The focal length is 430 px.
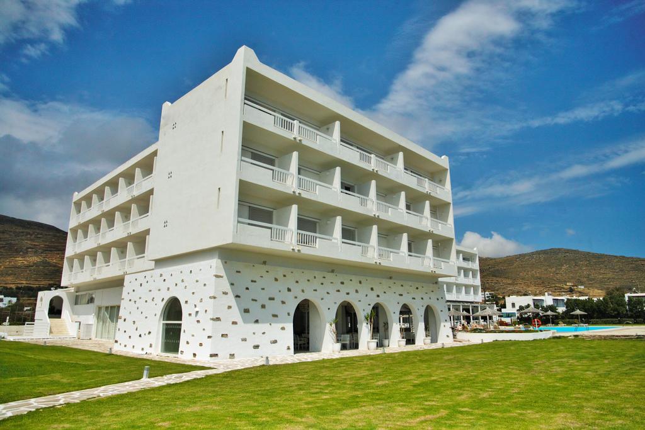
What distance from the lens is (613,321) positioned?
5047 centimetres

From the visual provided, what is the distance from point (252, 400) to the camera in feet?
30.0

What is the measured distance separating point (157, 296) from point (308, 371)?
432 inches

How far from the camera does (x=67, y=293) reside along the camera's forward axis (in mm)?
37656

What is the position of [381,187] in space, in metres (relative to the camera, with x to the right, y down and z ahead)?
(3.76, -1.73, 27.77)

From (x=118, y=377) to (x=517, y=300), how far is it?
7082 centimetres

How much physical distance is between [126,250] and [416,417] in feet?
93.8

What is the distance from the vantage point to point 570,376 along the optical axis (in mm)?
12164

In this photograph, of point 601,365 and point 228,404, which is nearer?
point 228,404

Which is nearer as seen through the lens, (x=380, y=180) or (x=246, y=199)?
(x=246, y=199)

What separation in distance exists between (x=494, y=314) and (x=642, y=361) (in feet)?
78.7

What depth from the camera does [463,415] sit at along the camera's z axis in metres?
7.55

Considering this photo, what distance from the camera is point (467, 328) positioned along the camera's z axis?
141 feet

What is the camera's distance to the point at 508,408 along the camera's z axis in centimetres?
810

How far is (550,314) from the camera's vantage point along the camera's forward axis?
157 ft

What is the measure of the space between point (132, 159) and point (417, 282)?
20.8 meters

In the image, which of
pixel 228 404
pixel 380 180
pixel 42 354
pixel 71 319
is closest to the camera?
pixel 228 404

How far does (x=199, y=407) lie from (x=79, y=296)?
3413cm

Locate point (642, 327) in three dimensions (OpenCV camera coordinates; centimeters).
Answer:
(3077, 1079, 4184)

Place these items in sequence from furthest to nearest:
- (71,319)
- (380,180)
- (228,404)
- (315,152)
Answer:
(71,319) → (380,180) → (315,152) → (228,404)

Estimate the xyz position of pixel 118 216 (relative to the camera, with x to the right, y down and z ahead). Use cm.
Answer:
(-1416, 9, 3020)

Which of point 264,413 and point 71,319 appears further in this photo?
point 71,319

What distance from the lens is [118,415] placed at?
7.83 meters
